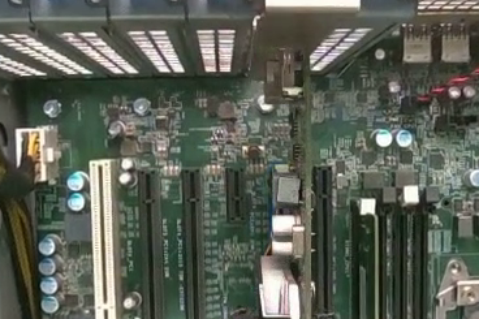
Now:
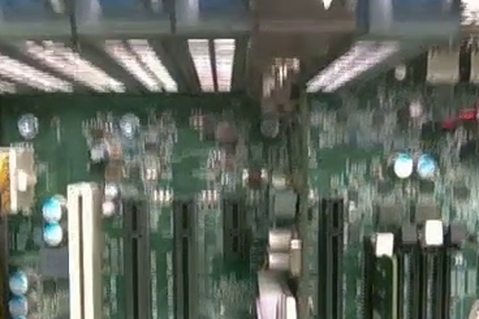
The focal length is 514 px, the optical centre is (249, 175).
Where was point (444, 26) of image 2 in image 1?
[403, 13]
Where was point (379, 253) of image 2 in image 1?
[363, 212]
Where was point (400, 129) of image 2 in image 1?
[381, 105]
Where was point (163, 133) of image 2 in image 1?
[171, 111]
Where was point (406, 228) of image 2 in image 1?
[387, 190]
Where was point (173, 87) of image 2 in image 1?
[181, 70]
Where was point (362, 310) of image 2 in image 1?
[350, 267]
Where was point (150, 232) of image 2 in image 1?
[161, 199]
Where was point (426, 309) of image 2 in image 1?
[407, 264]
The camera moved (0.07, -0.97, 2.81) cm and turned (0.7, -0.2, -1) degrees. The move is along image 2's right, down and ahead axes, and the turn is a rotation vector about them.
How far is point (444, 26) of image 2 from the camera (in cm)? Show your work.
Same point in image 1: (403, 13)
Lens distortion: small
Corrected for the turn = (403, 13) rotated by (-0.7, 0.2, 1) degrees = (407, 22)
Shift in x = 407 - 444 = -37 px
Pixels from centre = 407 - 249 = 158 px
Depth = (focal length · move right - pixels from centre · move ahead) / shift = (514 · 0.07 - 158 · 2.81) / (-37) = (35.98 - 443.98) / (-37) = -408 / (-37) = 11.0 cm
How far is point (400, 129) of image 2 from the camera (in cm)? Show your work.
Same point in image 1: (381, 105)
Lens distortion: small
Corrected for the turn = (381, 105) rotated by (-0.7, 0.2, 1) degrees = (384, 114)
Shift in x = 384 - 400 = -16 px
Pixels from centre = 384 - 249 = 135 px
Depth = (focal length · move right - pixels from centre · move ahead) / shift = (514 · 0.07 - 135 · 2.81) / (-16) = (35.98 - 379.35) / (-16) = -343.37 / (-16) = 21.5 cm
